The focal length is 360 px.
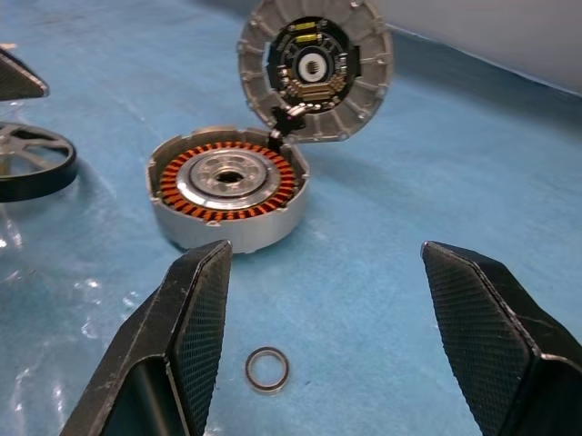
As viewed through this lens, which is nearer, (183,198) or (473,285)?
(473,285)

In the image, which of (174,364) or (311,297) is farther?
(311,297)

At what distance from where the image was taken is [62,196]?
0.746 feet

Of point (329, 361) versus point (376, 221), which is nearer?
point (329, 361)

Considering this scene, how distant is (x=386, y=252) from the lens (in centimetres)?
21.3

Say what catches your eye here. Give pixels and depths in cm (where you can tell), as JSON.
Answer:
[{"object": "spoked rotor", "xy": [32, 163], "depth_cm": 22.6}, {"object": "small metal ring", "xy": [268, 371]}]

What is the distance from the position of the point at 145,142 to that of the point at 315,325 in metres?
0.194

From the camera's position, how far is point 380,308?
0.187 metres

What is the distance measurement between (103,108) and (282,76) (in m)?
0.182

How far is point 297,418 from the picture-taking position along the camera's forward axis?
147mm

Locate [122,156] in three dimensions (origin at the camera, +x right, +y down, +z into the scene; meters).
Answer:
(-0.123, -0.047, 0.262)

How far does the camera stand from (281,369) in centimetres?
16.1

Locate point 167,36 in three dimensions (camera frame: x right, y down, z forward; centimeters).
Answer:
(-15.5, -23.4, 45.2)

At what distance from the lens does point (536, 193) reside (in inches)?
10.50

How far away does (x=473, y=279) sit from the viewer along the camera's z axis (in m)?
0.078

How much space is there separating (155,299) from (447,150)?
0.287 metres

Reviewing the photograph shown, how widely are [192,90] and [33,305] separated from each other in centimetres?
24.3

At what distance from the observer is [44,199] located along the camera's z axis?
225mm
